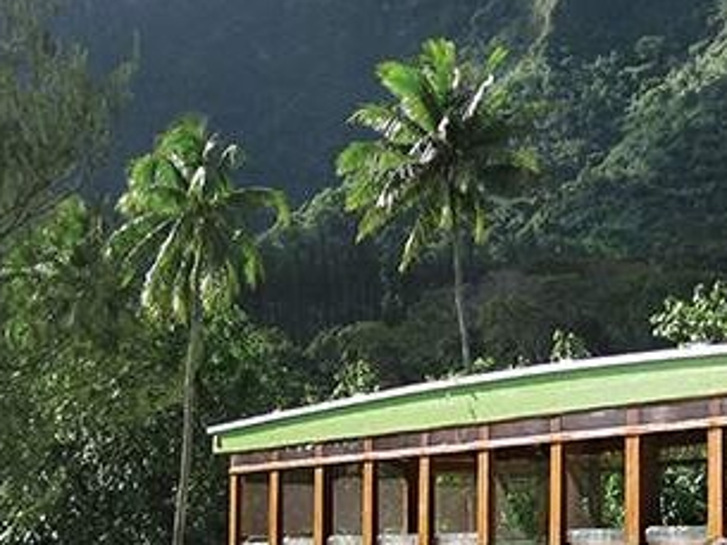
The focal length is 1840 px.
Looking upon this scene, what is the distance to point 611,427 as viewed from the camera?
1035 centimetres

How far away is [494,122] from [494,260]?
4109cm

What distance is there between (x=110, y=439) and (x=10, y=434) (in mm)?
2450

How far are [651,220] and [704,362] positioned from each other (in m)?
70.1

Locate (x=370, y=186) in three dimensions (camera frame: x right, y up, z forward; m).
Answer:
(0.16, 1.76, 37.96)

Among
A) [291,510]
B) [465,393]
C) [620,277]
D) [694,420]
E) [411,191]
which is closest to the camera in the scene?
[694,420]

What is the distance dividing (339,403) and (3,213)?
27.2 metres

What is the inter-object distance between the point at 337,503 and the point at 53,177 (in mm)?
27508

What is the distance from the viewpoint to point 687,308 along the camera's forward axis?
28125 mm

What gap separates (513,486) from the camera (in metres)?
11.4

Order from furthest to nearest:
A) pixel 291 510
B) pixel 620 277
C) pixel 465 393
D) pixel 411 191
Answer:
pixel 620 277 → pixel 411 191 → pixel 291 510 → pixel 465 393

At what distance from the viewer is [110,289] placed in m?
43.8

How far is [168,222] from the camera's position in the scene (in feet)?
128

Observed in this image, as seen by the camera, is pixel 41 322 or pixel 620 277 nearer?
pixel 41 322

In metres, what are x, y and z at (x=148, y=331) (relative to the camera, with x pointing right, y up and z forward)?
(-4.86, -1.37, 42.81)

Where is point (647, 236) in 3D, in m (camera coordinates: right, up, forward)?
(11.92, 1.52, 76.79)

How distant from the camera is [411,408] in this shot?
1236 centimetres

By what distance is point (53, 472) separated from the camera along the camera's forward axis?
136 feet

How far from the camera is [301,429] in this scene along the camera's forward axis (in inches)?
551

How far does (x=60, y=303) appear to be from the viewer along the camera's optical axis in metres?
43.1

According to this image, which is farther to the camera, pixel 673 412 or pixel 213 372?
pixel 213 372

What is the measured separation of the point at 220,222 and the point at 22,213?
14.3 feet

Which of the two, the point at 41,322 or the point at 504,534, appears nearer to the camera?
the point at 504,534
